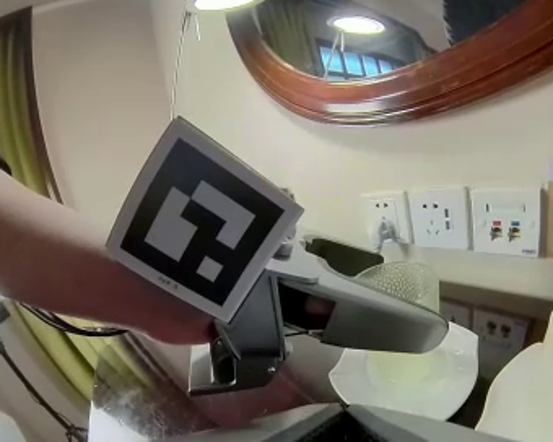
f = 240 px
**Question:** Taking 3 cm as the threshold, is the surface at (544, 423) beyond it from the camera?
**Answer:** Yes.

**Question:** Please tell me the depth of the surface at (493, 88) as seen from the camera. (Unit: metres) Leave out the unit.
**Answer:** 0.185

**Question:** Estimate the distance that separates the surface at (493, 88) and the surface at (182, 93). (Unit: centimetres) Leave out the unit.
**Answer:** 113.8

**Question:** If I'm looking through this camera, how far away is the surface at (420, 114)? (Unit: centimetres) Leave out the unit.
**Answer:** 26.8

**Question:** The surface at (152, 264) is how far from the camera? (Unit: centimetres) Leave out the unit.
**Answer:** 10.6

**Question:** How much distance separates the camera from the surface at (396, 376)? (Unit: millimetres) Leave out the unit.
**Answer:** 179

